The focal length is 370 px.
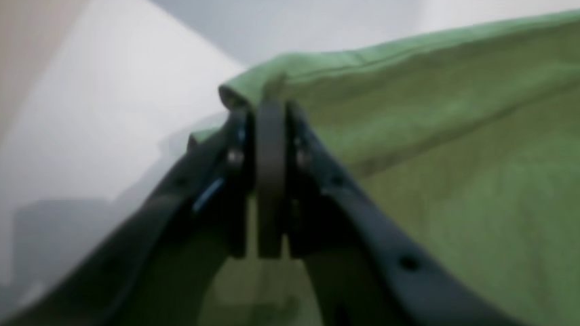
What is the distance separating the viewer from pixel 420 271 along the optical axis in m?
0.06

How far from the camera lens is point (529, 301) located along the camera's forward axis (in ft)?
0.61

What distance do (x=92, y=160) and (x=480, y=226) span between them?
0.20m

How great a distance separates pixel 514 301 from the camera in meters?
0.18

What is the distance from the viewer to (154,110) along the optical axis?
0.640ft

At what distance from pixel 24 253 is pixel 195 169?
16.5 cm

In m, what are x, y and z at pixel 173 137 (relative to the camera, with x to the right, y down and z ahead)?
(-0.064, -0.014, 0.196)

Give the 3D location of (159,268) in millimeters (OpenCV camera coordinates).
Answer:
(-23, 19, 65)

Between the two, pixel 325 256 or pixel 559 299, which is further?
pixel 559 299

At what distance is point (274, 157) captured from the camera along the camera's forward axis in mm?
101

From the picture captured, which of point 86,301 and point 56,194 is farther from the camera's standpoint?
point 56,194

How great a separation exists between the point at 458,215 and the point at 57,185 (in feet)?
0.67

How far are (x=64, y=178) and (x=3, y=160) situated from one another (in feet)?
0.12

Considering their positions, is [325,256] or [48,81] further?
[48,81]

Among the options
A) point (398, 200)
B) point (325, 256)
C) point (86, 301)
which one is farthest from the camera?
point (398, 200)

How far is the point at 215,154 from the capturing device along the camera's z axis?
93 millimetres

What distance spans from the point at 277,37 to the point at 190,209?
0.15 m

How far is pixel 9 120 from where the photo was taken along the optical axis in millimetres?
189

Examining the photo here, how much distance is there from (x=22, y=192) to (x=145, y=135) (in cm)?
7.3

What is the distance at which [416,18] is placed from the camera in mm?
205

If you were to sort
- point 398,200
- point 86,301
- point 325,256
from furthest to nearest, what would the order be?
point 398,200 > point 325,256 > point 86,301

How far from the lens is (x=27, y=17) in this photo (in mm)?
189

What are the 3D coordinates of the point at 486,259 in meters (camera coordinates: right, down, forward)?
(0.092, 0.045, 0.182)
